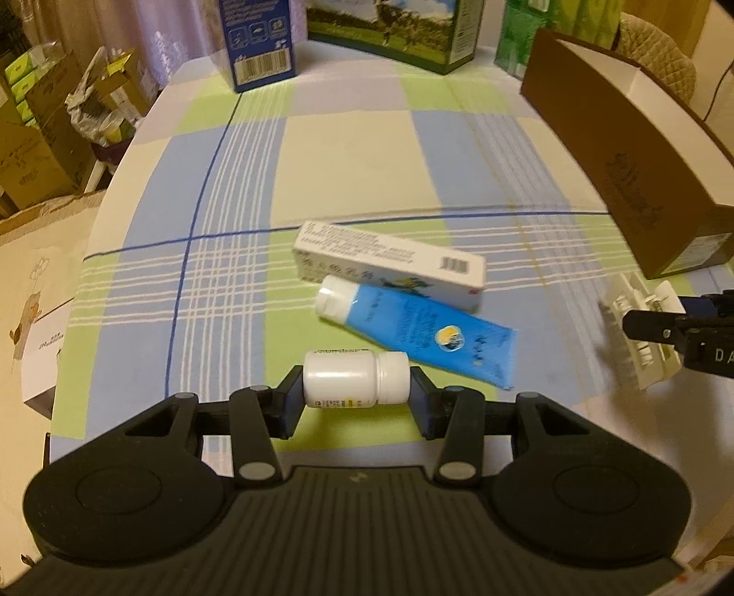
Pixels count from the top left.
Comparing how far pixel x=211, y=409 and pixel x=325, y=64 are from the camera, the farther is pixel x=325, y=64.
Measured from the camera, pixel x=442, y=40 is 38 cm away.
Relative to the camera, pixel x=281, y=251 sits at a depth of 26 cm.
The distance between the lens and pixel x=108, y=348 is 21 cm.
